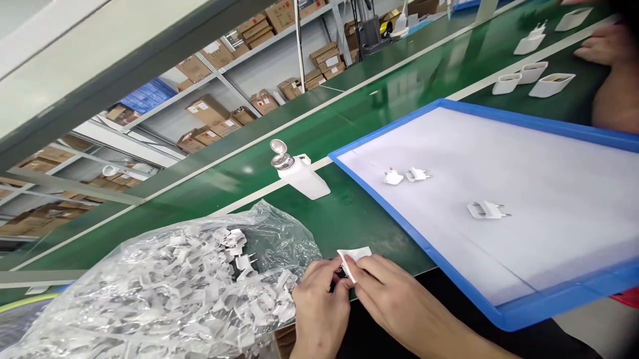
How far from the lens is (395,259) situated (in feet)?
0.833

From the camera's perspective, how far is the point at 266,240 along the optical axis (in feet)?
1.207

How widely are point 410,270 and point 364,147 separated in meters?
0.347

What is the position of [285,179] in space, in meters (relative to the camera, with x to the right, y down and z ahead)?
(-0.061, 0.004, 0.302)

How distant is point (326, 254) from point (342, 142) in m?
0.465

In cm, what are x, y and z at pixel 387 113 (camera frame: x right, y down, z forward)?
(70.6, -86.8, 157.0)

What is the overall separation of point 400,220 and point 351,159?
0.231m

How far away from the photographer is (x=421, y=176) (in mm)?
296

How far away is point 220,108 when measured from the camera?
2.739 meters

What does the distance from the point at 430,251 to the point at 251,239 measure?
369mm

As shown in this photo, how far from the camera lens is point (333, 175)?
0.419 meters

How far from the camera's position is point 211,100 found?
2.633 m

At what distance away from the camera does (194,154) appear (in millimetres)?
1216

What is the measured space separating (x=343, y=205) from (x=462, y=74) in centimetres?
123.6

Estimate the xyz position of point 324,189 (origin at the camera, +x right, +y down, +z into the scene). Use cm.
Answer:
(1.8, 3.7, 37.8)

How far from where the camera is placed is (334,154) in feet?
1.402

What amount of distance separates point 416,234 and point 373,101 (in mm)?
1642

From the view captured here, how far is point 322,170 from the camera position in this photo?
45.9 cm
